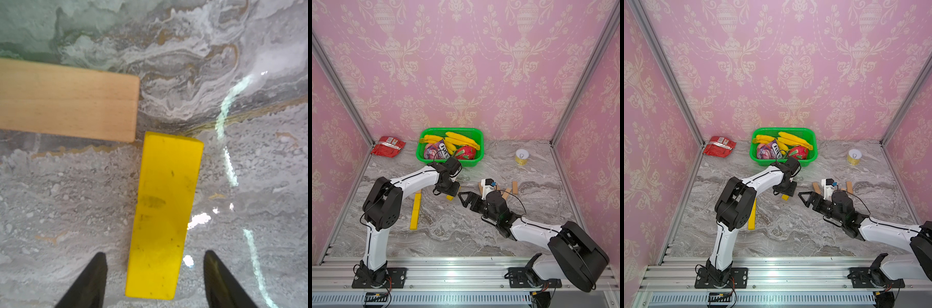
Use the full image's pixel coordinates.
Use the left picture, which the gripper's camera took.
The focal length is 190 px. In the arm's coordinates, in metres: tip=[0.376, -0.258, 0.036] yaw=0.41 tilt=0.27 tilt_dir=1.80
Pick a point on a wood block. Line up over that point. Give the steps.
Wood block: at (36, 98)
Going straight down, the gripper lands at: (154, 233)
Offset right in the image ~ -0.053 m
Offset up in the image ~ 0.076 m
Image right, in the arm's axes = (cos(yaw), sin(yaw)) = (cos(0.41), sin(0.41)) = (0.917, 0.399)
Image up, in the arm's axes = (-sin(yaw), cos(yaw)) = (-0.399, 0.917)
Move = offset right * image right + offset up * image up = -0.053 * (0.917, 0.399) + 0.076 * (-0.399, 0.917) = (-0.079, 0.049) m
Target = tip + move = (0.376, -0.258) + (-0.079, 0.049) = (0.297, -0.209) m
Length of the move = sqrt((-0.079)**2 + 0.049**2) = 0.093 m
Already lined up (within 0.02 m)? 0.093 >= 0.02, so no
